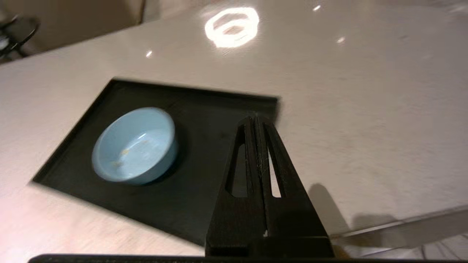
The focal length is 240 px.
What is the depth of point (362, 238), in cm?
27.6
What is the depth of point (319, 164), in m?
0.33
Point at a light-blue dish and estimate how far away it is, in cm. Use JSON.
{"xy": [135, 146], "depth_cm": 40.3}
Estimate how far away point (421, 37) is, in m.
0.43
